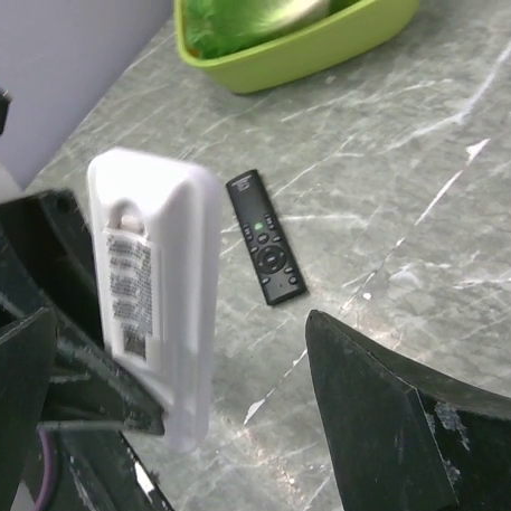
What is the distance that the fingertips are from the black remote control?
Looks like 289 millimeters.
